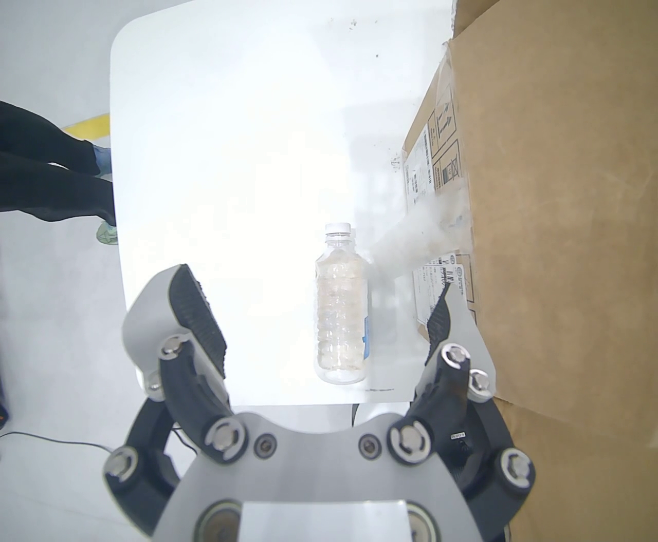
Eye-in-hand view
more distant: the surface at 369,76 or the surface at 114,357 ... The surface at 114,357
more distant: the surface at 182,75 or the surface at 214,463 ... The surface at 182,75
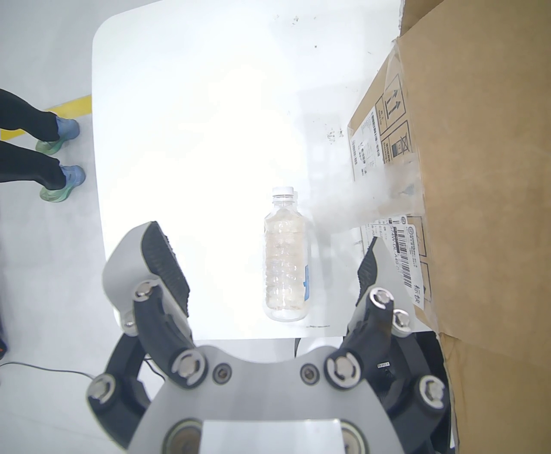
more distant: the surface at 77,149 or the surface at 201,21 ... The surface at 77,149
more distant: the white cap located at 283,191 or the surface at 162,138 ... The surface at 162,138
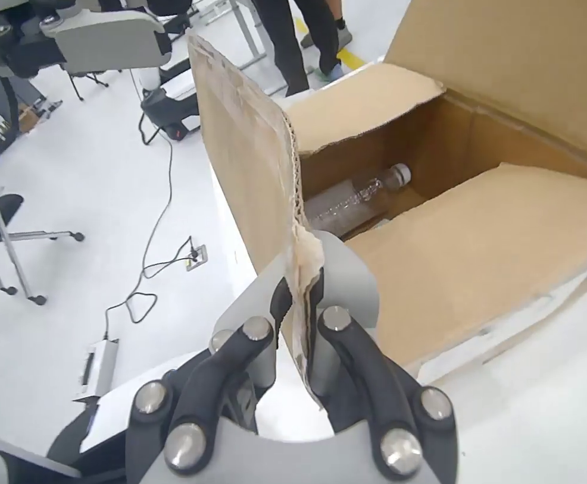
more distant: the surface at 394,293 or the surface at 12,270 ... The surface at 12,270
more distant: the surface at 119,170 or the surface at 317,266 ... The surface at 119,170
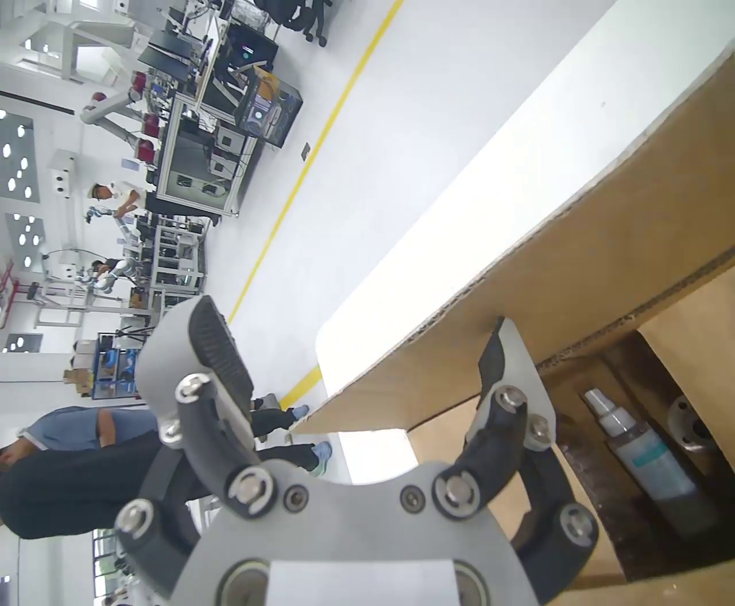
more distant: the surface at 297,214 or the spray bottle located at 637,454 ... The surface at 297,214
more distant: the surface at 621,411 or the surface at 320,236 ... The surface at 320,236
